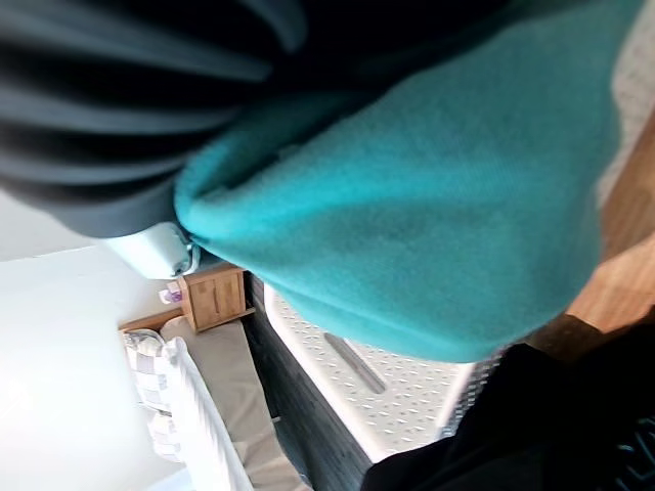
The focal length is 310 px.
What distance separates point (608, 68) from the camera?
0.111 m

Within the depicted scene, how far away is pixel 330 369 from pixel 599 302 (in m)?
0.262

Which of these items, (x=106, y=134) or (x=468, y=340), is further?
(x=468, y=340)

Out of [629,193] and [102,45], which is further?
[629,193]

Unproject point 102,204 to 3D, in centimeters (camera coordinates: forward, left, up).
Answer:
(7.5, 5.2, 1.3)

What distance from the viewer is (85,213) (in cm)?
7.7

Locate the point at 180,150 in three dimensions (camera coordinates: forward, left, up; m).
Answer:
(0.070, 0.032, 0.024)

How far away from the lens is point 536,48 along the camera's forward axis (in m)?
0.090

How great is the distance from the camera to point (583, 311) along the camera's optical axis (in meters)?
0.173

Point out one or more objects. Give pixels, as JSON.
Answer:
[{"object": "teal cloth", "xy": [430, 194]}]

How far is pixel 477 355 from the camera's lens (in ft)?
0.315

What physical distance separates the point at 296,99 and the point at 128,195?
0.153 feet

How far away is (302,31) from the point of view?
2.46 inches

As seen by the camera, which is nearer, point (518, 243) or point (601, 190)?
point (518, 243)

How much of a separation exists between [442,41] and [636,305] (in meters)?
0.175

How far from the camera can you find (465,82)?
75 millimetres

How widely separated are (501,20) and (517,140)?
2.9cm

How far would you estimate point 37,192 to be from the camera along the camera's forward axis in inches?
2.67
